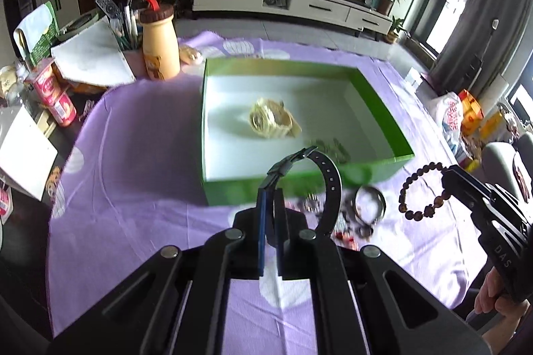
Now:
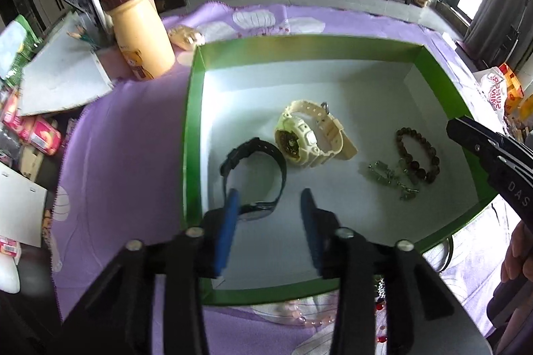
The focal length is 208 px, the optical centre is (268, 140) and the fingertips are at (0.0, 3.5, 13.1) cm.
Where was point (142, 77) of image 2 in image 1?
[155, 77]
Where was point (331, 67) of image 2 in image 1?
[290, 82]
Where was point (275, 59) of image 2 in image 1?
[253, 74]
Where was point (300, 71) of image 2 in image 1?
[268, 82]
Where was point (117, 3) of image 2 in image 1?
[154, 19]
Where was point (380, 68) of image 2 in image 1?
[325, 84]
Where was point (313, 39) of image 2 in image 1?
[279, 63]
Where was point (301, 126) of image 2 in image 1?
[266, 110]
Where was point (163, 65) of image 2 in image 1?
[173, 71]
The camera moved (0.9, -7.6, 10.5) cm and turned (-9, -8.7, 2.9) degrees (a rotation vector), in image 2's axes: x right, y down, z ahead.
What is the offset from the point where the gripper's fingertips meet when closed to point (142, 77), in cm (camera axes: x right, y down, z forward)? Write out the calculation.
Match in image 1: (155, 77)
Lens distortion: large, but it has little effect on this depth
Corrected for the turn = (155, 77) rotated by (9, 8.7, -2.9) degrees = (184, 50)
Parallax in x = 184 - 142 = 42 px
Pixels from centre = 184 - 268 = -84 px
Depth = (focal length * move right - pixels from centre * move ahead) / parallax = (208 * 0.9 - (-84) * 10.5) / 42 = (187.2 - (-882)) / 42 = 1069.2 / 42 = 25.5 cm
Right of the camera ≈ -18.6 cm
Down from the camera ≈ -9.4 cm
Offset = (right, down, depth) - fingertips = (-18.6, -9.4, 25.5) - (0.0, 3.5, 13.1) = (-18.6, -12.9, 12.4) cm
Between the fingers? no
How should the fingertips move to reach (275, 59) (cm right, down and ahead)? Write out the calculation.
Match in image 1: (253, 74)
Lens distortion: small
Corrected for the turn = (253, 74) rotated by (9, 8.7, -2.9) degrees = (280, 36)
Parallax in y = 36 - 59 = -23 px
Pixels from centre = 36 - 140 = -104 px
Depth = (focal length * move down - pixels from centre * move ahead) / parallax = (208 * (-7.6) - (-104) * 10.5) / (-23) = (-1580.8 - (-1092)) / (-23) = -488.8 / (-23) = 21.3 cm
Right of the camera ≈ 0.8 cm
Down from the camera ≈ -8.8 cm
Offset = (right, down, depth) - fingertips = (0.8, -8.8, 21.3) - (0.0, 3.5, 13.1) = (0.8, -12.3, 8.2) cm
Between the fingers? no
